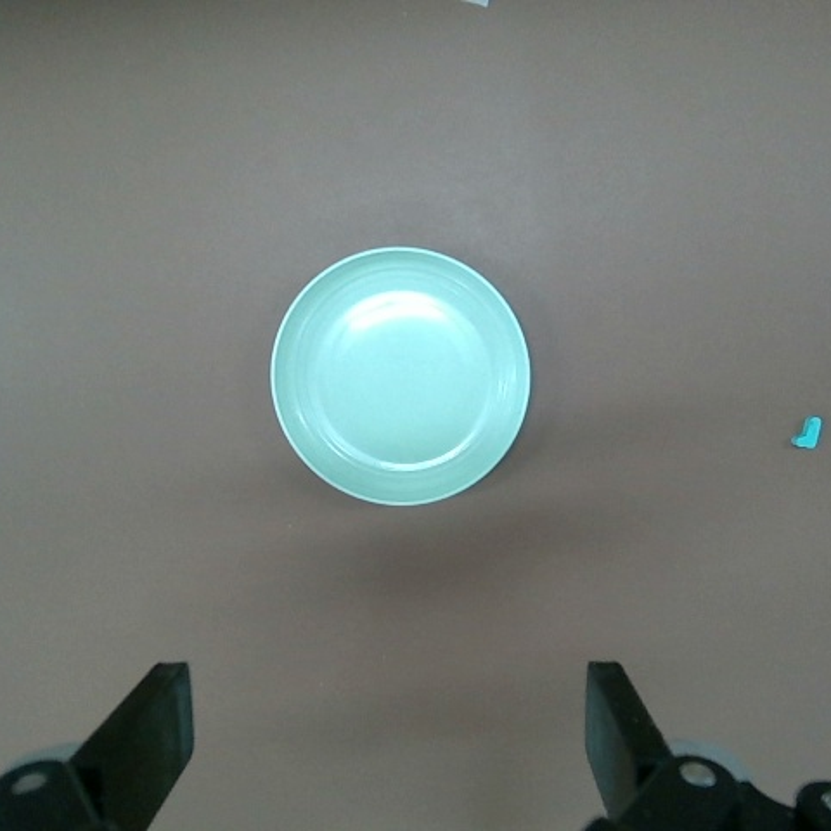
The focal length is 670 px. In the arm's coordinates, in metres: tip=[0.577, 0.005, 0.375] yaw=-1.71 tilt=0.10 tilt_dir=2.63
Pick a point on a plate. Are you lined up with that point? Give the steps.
Plate: at (399, 364)
Spot straight below the gripper: (437, 415)
Error right in the image ≈ -0.030 m
Error up in the image ≈ 0.041 m
Image right, in the arm's axes = (cos(yaw), sin(yaw)) = (cos(-1.71), sin(-1.71)) = (-0.139, -0.990)
Image up, in the arm's axes = (-sin(yaw), cos(yaw)) = (0.990, -0.139)
Move = error right × image right + error up × image up = -0.030 × (-0.139, -0.990) + 0.041 × (0.990, -0.139) = (0.045, 0.024) m
Target = tip + move = (0.577, 0.005) + (0.045, 0.024) = (0.622, 0.029) m
Length of the move = √(0.045² + 0.024²) = 0.051 m
Lined up (within 0.02 m)? 0.051 ≥ 0.02, so no
